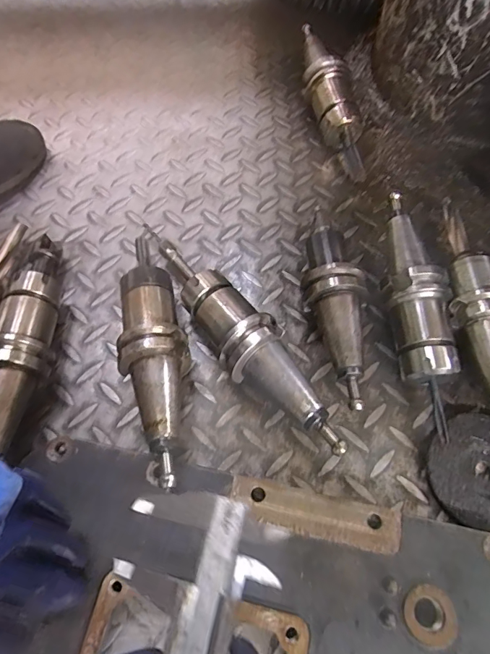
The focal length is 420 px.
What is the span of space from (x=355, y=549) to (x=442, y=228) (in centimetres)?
33.7

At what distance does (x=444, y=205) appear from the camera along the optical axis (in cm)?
47.7

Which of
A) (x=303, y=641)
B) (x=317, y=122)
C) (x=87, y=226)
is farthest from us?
(x=317, y=122)

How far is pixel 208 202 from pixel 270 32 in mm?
348

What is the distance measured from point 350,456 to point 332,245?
0.192m

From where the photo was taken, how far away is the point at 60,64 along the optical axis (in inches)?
24.64

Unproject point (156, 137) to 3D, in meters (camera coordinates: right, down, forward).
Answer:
(-0.114, -0.242, 0.544)

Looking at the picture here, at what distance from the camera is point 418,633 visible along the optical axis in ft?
0.930

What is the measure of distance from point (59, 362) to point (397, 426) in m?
0.317

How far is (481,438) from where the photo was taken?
0.358 metres

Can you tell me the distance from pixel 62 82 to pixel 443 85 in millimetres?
501

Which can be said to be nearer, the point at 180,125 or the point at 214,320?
the point at 214,320

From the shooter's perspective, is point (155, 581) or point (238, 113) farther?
point (238, 113)

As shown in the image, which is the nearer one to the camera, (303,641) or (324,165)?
(303,641)

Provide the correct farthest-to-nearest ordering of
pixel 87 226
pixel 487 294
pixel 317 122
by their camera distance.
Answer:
pixel 317 122 > pixel 87 226 > pixel 487 294

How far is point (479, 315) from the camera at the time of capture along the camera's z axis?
366mm

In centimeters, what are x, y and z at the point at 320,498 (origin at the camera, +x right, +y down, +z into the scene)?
(5.8, 13.2, 32.7)

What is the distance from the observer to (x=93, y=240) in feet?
1.540

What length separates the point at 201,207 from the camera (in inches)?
18.97

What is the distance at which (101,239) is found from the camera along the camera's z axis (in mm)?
471

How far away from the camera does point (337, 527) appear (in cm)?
31.9

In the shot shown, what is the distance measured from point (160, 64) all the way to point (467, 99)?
0.412 meters

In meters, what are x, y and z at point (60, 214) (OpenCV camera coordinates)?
(-0.211, -0.129, 0.485)
